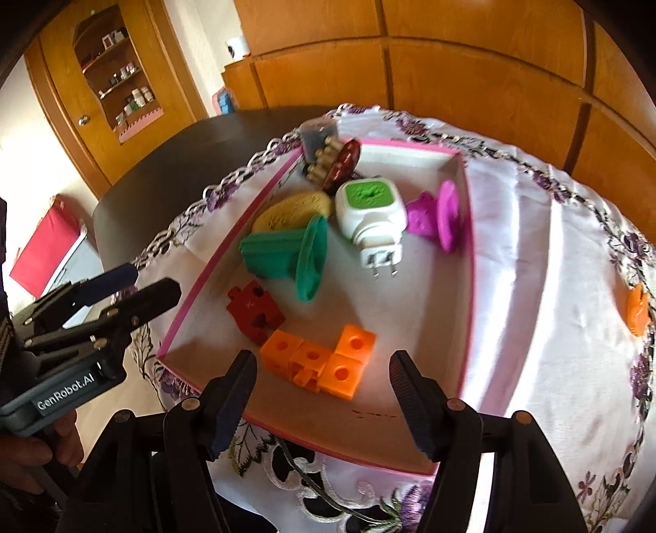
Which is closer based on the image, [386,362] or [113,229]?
[386,362]

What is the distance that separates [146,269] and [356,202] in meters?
0.259

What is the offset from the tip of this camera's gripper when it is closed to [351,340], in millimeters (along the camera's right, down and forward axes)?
(16, -6, 12)

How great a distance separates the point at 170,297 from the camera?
0.419ft

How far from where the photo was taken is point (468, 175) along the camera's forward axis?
0.243 m

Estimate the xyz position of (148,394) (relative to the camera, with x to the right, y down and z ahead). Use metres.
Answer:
(-0.165, 0.102, 0.181)

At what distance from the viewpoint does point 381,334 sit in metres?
0.162

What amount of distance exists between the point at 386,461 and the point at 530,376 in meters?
0.117

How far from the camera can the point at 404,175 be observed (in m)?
0.251

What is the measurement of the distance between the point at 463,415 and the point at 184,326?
18.4 centimetres

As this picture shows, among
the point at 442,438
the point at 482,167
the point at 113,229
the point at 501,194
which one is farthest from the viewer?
the point at 113,229

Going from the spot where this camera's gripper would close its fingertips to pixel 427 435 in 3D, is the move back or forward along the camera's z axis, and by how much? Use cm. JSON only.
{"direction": "back", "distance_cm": 6.4}

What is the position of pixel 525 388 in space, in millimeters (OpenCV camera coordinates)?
(140, 70, 121)

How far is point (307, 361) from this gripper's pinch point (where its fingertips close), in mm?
13

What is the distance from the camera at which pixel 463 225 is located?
17.3 cm

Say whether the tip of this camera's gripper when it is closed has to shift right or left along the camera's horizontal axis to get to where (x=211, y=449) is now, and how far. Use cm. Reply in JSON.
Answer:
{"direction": "left", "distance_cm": 3.4}

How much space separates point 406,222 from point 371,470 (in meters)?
0.167

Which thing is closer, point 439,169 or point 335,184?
point 335,184

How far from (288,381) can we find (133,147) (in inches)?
76.85

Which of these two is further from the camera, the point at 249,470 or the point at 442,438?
the point at 249,470

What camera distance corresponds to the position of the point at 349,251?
0.205m

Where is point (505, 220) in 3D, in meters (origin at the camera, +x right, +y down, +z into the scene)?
(0.188, -0.068, 0.202)

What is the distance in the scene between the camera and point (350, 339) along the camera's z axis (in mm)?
141

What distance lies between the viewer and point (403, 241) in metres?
0.201

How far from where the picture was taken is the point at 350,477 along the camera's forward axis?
0.115 m

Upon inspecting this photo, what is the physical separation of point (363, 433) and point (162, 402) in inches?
6.79

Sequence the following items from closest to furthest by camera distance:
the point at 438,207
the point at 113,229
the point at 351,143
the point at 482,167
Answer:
the point at 438,207 → the point at 351,143 → the point at 482,167 → the point at 113,229
